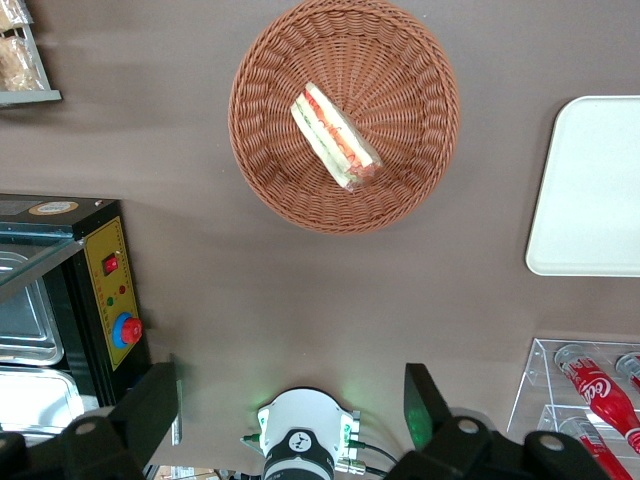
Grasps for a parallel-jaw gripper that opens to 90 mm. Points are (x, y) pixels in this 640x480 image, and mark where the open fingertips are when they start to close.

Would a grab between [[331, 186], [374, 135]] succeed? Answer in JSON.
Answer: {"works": true}

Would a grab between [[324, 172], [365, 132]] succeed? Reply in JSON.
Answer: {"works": true}

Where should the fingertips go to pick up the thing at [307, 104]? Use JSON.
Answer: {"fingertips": [[311, 157], [352, 114]]}

